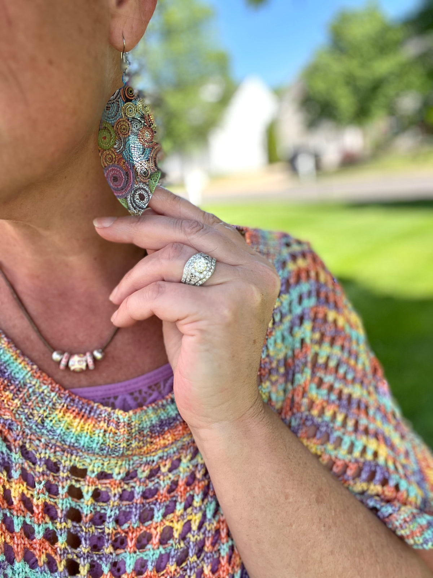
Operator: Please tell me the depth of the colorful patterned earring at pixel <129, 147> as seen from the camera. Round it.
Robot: 37 centimetres, roughly.
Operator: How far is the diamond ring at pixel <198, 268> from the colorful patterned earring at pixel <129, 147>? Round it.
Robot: 7 centimetres
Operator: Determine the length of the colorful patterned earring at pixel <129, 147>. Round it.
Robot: About 8 centimetres.
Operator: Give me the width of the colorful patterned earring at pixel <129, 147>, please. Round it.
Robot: I'd put it at 3 centimetres.
